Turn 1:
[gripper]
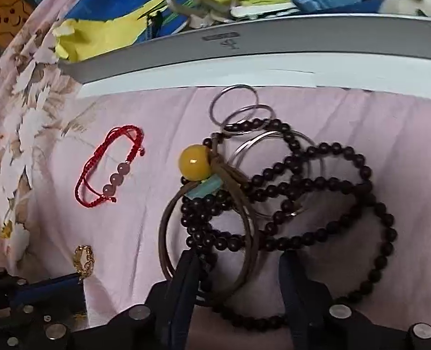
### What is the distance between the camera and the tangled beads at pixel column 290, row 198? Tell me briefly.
About 12.1 centimetres.

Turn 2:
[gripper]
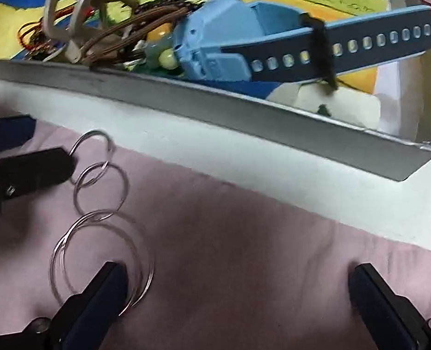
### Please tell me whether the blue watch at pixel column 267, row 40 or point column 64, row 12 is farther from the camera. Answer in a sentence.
Point column 64, row 12 is the more distant one.

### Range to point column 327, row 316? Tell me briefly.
9.4 centimetres, roughly.

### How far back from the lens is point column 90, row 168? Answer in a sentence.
It's 12.9 centimetres away.

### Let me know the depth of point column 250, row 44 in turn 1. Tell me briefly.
15.5 centimetres from the camera.

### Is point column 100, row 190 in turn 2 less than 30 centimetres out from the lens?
Yes.

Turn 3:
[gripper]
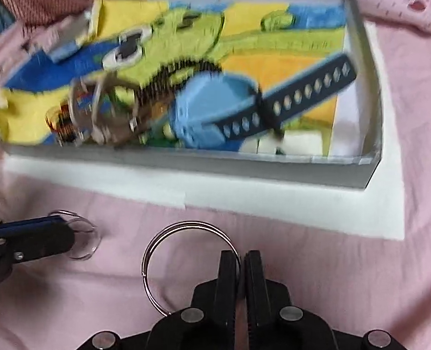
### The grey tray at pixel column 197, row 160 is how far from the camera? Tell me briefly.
Around 16.5 centimetres.

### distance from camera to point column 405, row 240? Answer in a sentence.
It's about 13.0 centimetres away.

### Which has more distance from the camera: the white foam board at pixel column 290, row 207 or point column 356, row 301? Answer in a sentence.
The white foam board at pixel column 290, row 207 is further away.

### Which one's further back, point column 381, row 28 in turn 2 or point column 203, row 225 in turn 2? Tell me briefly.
Looks like point column 203, row 225 in turn 2.

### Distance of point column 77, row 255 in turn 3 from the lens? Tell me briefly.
17.3 centimetres, roughly.

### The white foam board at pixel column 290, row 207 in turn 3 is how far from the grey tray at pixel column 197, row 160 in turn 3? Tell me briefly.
Roughly 6.0 centimetres.

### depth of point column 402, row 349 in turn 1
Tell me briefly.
5.6 centimetres or so.

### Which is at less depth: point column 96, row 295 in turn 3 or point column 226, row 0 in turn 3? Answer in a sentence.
I'd say point column 96, row 295 in turn 3.

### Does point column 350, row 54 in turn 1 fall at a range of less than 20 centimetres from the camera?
Yes.

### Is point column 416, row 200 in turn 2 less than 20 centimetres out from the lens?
Yes.

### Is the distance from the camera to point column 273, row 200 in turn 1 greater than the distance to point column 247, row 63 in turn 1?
No.

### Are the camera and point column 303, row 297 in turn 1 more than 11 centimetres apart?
No.

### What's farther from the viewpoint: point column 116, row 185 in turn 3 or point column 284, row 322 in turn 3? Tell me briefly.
Probably point column 116, row 185 in turn 3.

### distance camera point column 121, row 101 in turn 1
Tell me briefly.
Somewhere near 20.9 centimetres.

